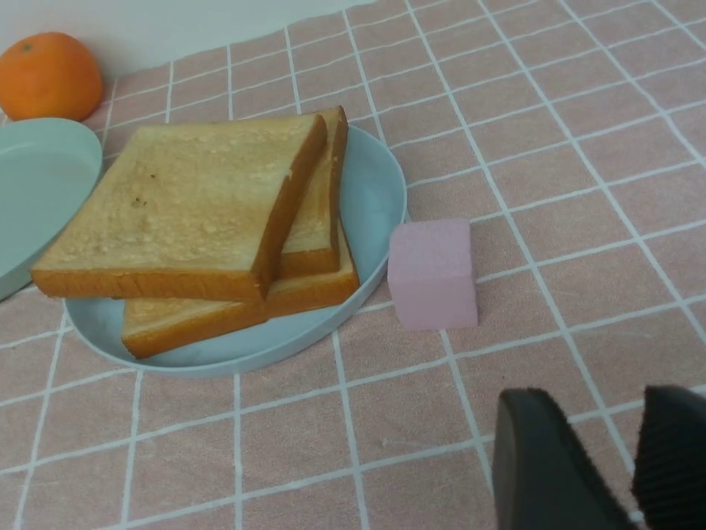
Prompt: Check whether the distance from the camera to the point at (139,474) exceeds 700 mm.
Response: no

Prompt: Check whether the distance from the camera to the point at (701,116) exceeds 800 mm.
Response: no

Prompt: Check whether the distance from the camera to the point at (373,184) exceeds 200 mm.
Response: yes

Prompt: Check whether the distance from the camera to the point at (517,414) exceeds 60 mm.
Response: yes

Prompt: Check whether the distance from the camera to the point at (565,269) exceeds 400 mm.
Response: no

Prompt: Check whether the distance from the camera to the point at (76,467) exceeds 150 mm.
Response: yes

